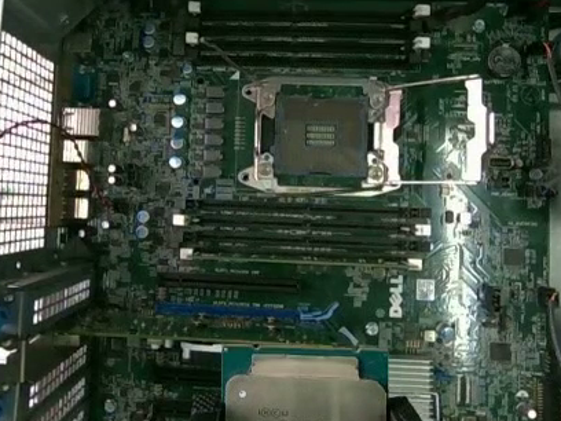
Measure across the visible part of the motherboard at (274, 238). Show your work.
Actual size ≈ 29.4 cm
Endpoints: (75, 234), (548, 244)
Size in the image = √((548 - 75)² + (244 - 234)²) = 473 px
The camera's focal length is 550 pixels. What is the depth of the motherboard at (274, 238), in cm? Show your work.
Depth = focal length · actual size / size in the image = 550 · 29.4 / 473 = 34.2 cm
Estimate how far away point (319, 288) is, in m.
0.341
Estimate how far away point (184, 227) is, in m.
0.341
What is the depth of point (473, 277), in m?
0.334
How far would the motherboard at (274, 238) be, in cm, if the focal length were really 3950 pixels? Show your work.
Depth = focal length · actual size / size in the image = 3950 · 29.4 / 473 = 245.5 cm
